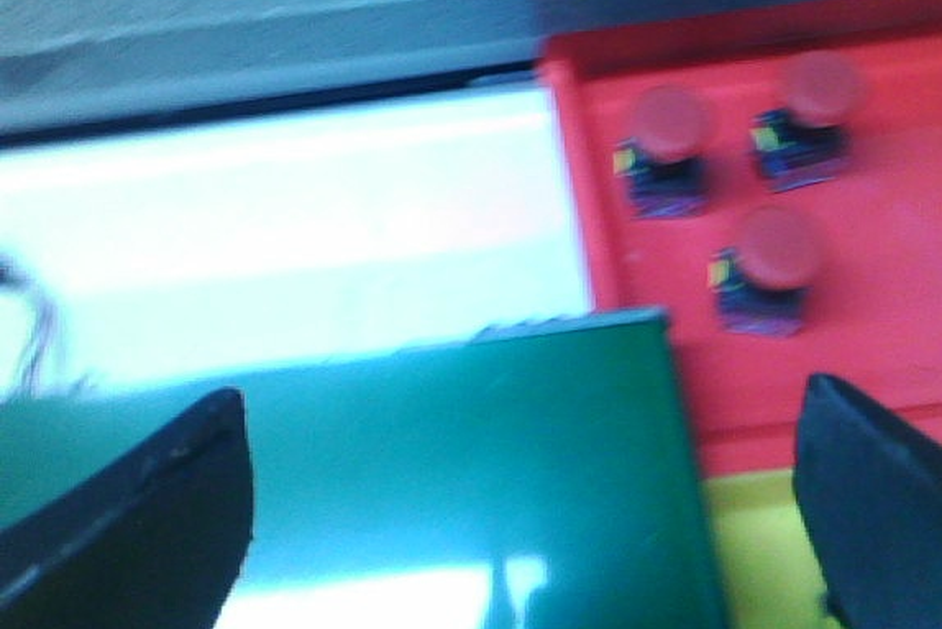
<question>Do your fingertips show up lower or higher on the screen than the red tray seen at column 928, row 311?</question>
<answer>In the 2D image, the fingertips appear lower than the red tray seen at column 928, row 311.</answer>
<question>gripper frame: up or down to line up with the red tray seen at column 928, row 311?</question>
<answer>It's down.</answer>
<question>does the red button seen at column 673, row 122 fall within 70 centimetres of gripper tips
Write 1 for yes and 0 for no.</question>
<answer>1</answer>
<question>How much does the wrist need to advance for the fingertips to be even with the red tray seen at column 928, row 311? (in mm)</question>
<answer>Still 256 millimetres.</answer>
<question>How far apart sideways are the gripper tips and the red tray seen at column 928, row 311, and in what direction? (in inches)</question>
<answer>7.6 inches to the right or so.</answer>
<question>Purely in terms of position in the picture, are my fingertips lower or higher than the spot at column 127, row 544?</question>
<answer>In the picture, the fingertips appear higher than the spot at column 127, row 544.</answer>
